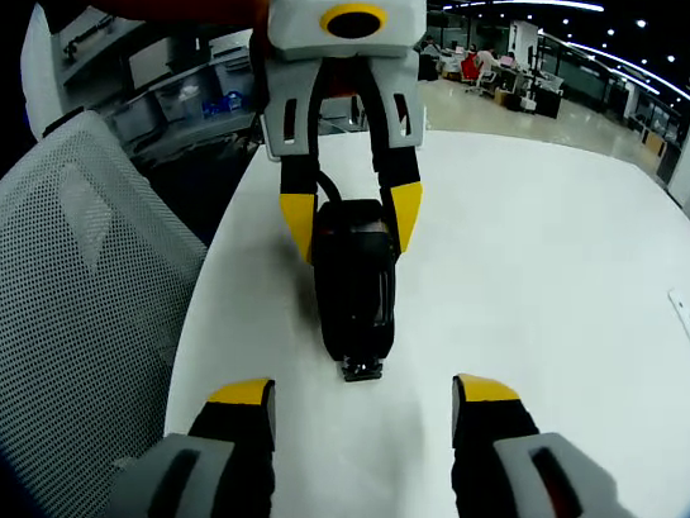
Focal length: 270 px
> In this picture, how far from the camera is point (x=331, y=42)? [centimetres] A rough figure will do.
roughly 10 centimetres
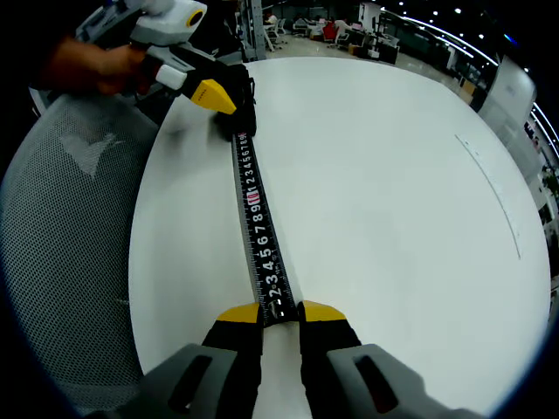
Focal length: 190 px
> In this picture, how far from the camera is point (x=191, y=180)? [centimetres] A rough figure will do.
roughly 19 centimetres
